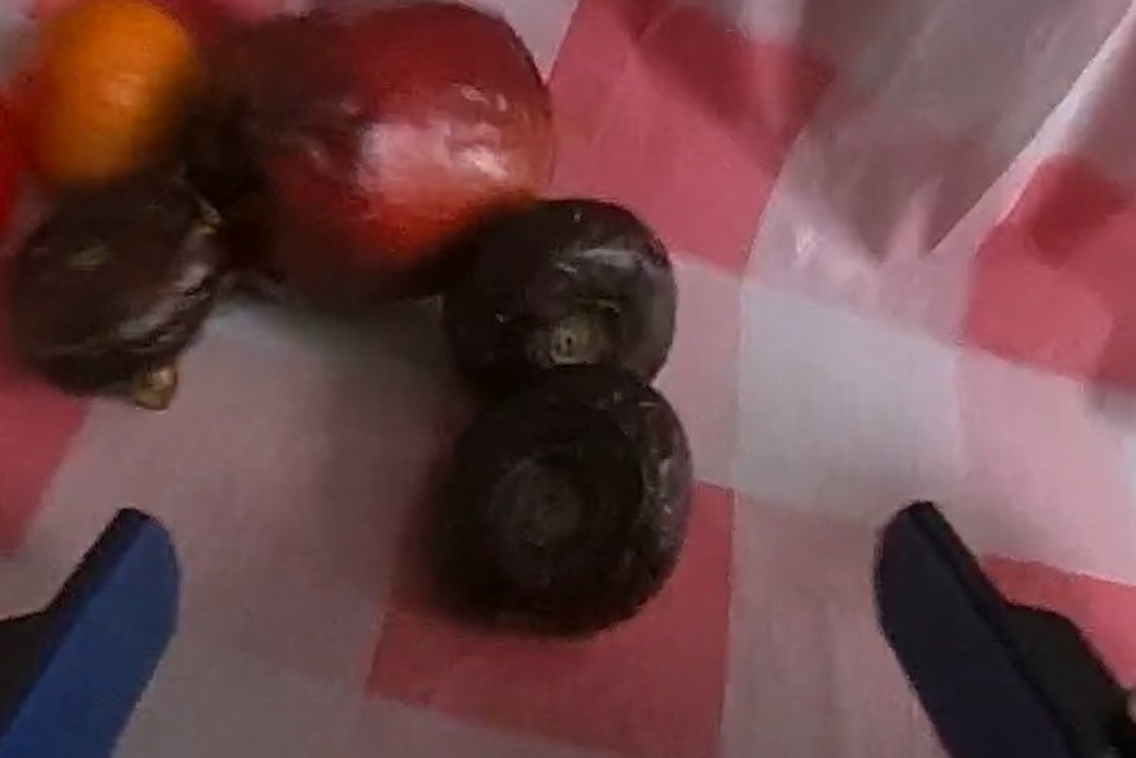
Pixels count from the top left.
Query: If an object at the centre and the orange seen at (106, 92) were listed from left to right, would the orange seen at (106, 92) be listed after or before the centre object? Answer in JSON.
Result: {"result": "before"}
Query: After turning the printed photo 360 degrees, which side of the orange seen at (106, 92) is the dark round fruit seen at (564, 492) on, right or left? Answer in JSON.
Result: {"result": "right"}
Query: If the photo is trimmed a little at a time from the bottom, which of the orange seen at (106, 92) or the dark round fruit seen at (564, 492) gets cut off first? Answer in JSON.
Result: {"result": "the dark round fruit"}
